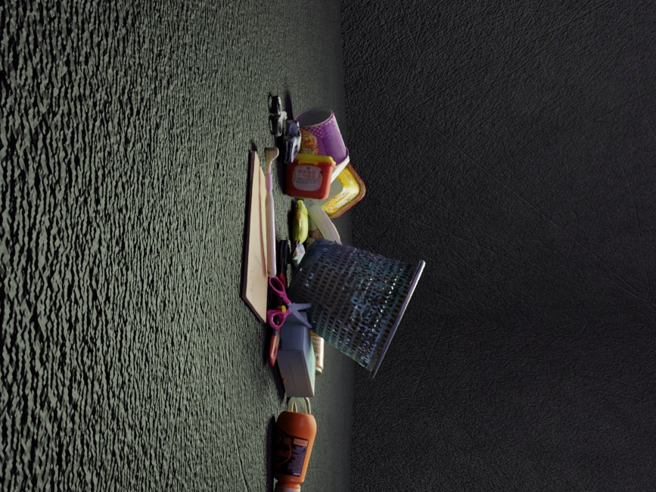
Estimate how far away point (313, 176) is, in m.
1.230
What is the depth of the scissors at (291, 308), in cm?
109.7
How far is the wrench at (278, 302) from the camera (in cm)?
113.7
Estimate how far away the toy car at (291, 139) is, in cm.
122.8
